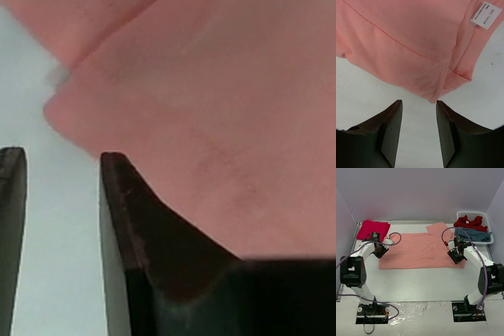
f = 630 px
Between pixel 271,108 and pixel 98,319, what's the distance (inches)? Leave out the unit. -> 4.5
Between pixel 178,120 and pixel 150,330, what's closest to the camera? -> pixel 150,330
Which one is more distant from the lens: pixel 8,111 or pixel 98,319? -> pixel 98,319
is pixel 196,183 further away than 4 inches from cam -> Yes
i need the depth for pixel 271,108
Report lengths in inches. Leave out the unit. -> 7.1
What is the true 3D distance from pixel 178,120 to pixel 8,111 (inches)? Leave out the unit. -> 2.1
